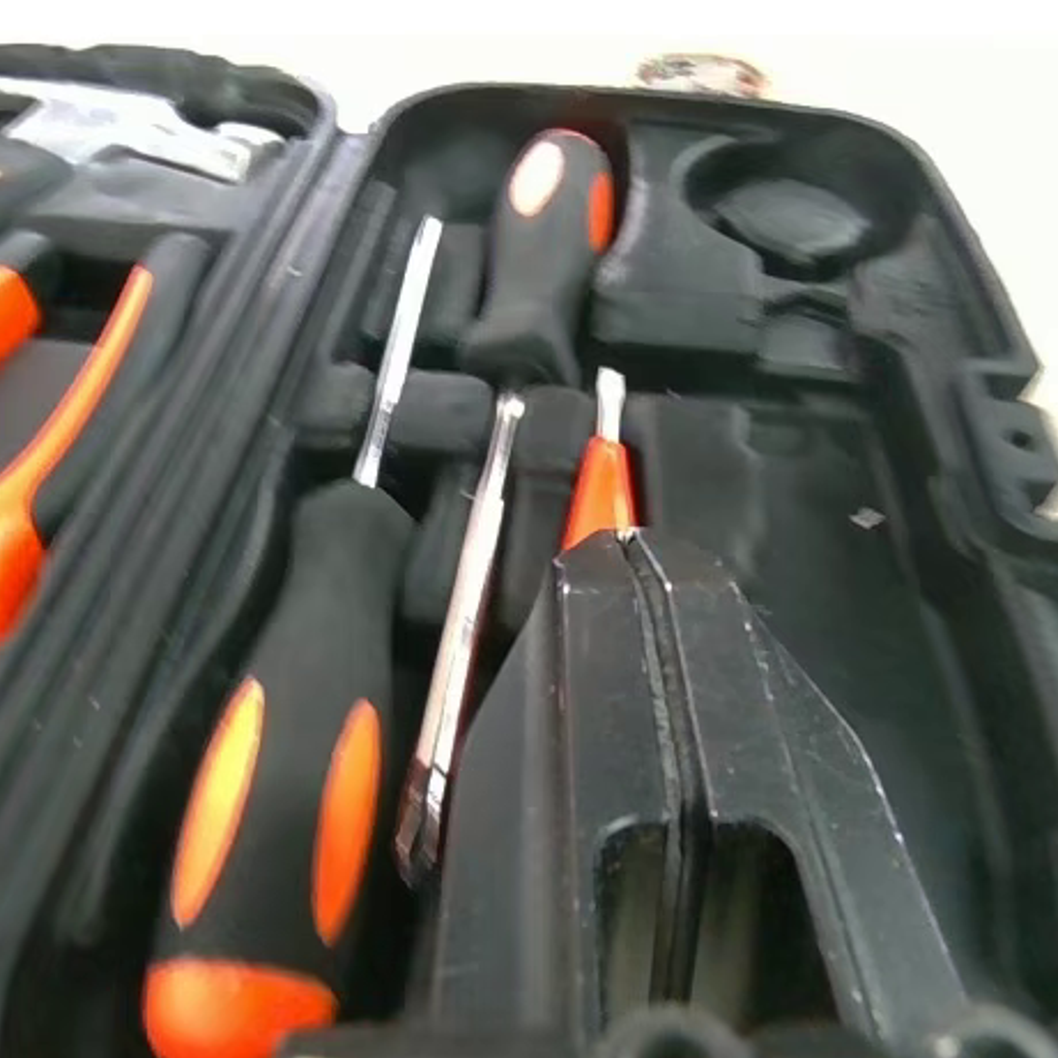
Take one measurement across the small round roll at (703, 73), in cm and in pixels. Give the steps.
Real size ≈ 4.2 cm
Edges: (638, 68), (767, 78)
Apparent size = √((767 − 638)² + (78 − 68)²) = 129 px
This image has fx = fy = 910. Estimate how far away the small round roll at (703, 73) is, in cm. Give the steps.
Distance from the camera = focal length × real size / apparent size = 910 × 4.2 / 129 = 29.6 cm
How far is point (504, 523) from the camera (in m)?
0.154
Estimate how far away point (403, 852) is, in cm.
11.6
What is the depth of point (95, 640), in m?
0.126
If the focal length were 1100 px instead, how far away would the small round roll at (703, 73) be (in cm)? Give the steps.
Distance from the camera = focal length × real size / apparent size = 1100 × 4.2 / 129 = 35.8 cm
